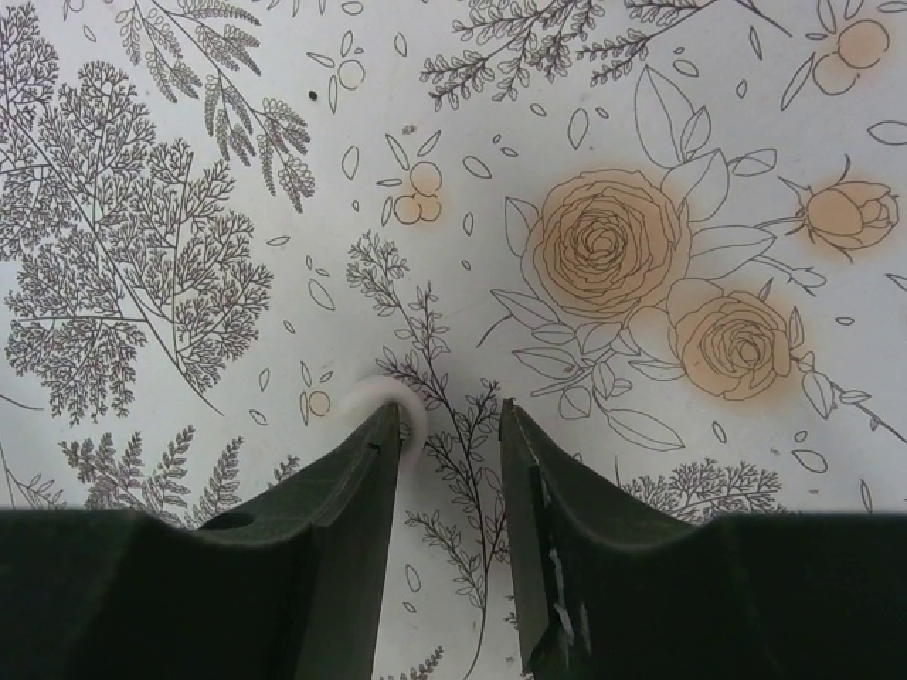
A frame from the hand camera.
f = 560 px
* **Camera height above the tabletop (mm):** 150
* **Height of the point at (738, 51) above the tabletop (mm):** 0
